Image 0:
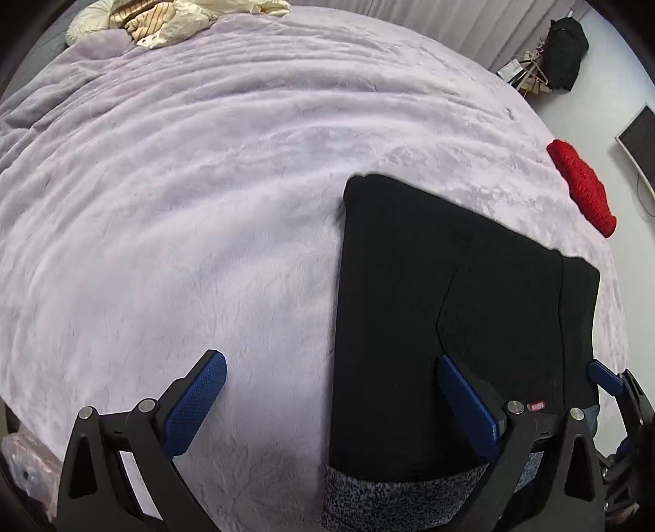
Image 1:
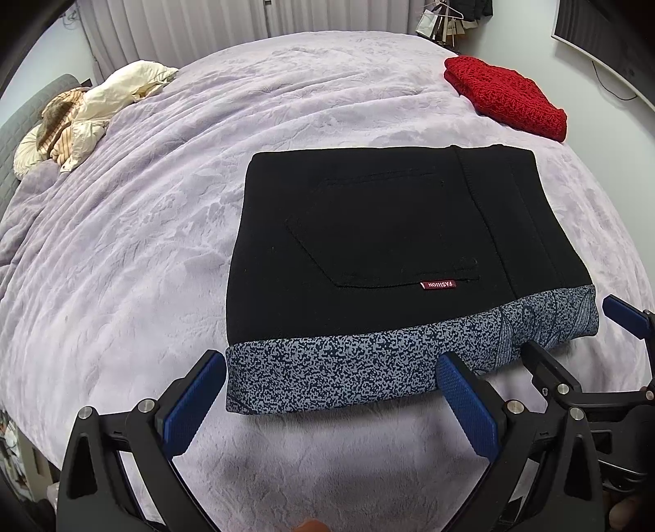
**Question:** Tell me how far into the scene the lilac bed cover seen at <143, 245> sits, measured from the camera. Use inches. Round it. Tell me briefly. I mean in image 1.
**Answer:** About 9 inches from the camera.

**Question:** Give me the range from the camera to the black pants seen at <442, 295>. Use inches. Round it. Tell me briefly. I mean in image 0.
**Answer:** About 5 inches.

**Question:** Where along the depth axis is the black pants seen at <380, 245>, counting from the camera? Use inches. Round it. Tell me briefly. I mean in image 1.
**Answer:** 6 inches.

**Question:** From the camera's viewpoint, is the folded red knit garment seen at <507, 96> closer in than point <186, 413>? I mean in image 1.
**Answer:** no

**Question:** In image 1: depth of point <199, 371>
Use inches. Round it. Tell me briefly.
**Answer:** Approximately 4 inches.

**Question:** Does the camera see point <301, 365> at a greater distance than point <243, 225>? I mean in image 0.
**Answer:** no

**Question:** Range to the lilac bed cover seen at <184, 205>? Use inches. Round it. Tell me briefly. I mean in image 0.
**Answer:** Approximately 6 inches.

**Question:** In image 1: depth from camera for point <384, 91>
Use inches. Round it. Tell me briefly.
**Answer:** Depth: 12 inches.

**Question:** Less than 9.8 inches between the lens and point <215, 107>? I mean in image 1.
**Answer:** no

